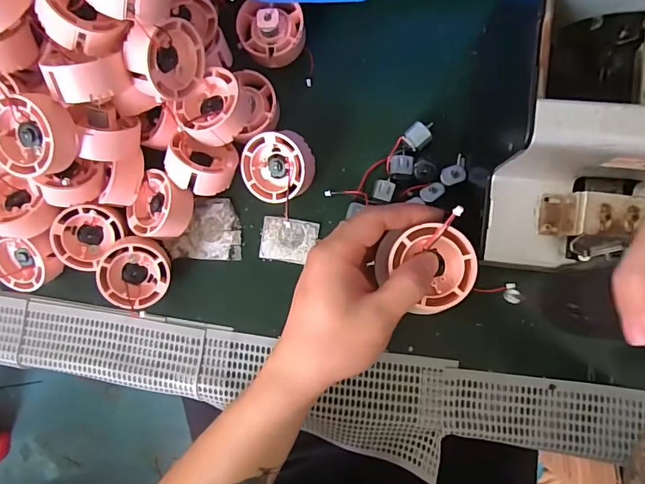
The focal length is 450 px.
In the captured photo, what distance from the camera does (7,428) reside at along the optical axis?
110.5cm

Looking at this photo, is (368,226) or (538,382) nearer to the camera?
(368,226)

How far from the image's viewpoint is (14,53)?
12.34 inches

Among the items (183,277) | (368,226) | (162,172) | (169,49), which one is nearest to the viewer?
(368,226)

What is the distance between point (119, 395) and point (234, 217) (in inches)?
38.11

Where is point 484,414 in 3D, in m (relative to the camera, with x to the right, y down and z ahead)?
(0.128, 0.136, 0.360)

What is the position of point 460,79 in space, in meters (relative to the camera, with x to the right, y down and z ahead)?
(0.114, -0.135, 0.380)

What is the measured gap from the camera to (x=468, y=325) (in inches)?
14.43

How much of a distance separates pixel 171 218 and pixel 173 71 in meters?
0.109

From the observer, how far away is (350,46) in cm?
39.1

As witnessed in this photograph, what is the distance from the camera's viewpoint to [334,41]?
0.390 m

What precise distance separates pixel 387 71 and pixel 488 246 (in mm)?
190

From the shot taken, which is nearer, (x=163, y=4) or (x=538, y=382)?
(x=163, y=4)

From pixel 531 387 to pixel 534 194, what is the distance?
16.3 centimetres

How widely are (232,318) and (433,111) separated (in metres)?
0.246

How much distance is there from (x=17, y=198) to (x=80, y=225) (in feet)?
0.163

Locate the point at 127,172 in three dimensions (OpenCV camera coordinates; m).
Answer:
(-0.154, -0.055, 0.350)

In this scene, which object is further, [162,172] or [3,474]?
[3,474]

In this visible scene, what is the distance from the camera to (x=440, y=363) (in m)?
0.364

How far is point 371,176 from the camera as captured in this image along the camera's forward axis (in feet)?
1.238

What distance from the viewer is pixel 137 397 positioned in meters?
1.140

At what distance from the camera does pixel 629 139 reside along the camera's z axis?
0.222m

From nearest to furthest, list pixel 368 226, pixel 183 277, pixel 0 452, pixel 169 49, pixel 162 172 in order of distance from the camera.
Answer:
1. pixel 368 226
2. pixel 169 49
3. pixel 162 172
4. pixel 183 277
5. pixel 0 452
